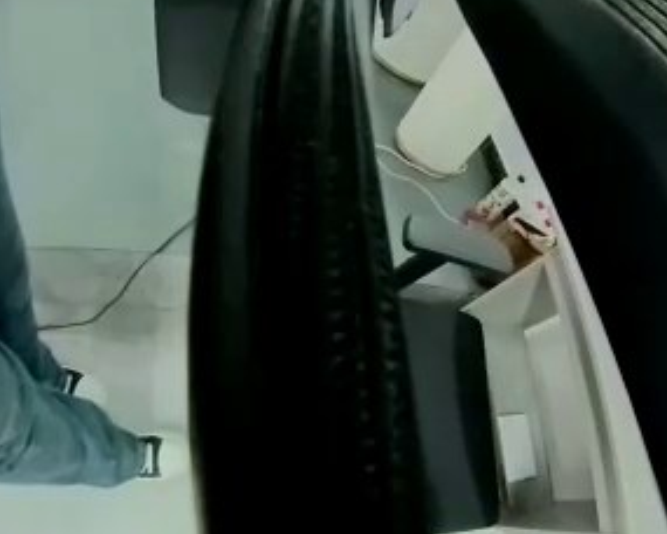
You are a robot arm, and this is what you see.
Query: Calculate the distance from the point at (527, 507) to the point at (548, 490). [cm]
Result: It's about 10.6 cm.
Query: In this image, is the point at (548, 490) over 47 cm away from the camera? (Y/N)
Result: Y
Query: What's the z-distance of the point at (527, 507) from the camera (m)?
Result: That's 0.721 m.
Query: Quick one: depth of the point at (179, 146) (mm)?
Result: 1003 mm.
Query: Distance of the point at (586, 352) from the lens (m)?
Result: Approximately 0.603 m.
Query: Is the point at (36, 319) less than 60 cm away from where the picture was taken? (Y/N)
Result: N
